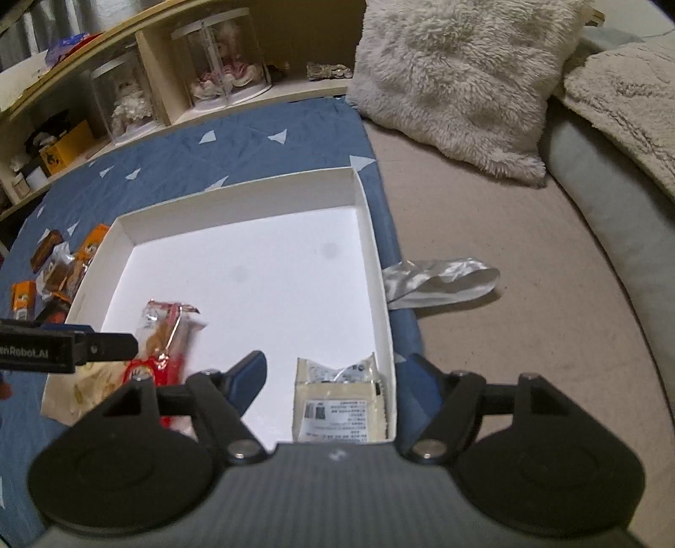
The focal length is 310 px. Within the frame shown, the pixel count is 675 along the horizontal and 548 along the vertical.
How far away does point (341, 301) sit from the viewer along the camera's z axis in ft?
0.90

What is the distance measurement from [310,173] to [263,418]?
9.68 inches

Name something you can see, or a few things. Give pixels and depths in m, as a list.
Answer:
- cream packet (338, 401): 0.197 m
- silver foil wrapper (439, 283): 0.276 m

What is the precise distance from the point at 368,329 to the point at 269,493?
0.21 m

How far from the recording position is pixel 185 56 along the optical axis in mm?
513

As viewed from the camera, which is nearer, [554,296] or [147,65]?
[554,296]

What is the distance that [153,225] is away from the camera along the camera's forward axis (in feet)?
1.14

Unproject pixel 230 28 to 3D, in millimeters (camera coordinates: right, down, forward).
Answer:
(-221, -531, 453)

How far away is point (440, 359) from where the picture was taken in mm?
248

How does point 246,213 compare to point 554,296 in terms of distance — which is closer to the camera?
point 554,296

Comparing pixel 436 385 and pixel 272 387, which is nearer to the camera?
pixel 436 385

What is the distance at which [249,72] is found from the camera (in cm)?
54.7

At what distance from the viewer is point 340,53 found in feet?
2.21

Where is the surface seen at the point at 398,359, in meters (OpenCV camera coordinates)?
(0.047, 0.057, 0.235)

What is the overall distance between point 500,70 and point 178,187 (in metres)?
0.48

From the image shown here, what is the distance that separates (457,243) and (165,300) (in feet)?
1.05

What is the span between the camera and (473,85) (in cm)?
31.4

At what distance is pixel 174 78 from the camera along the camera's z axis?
1.726ft
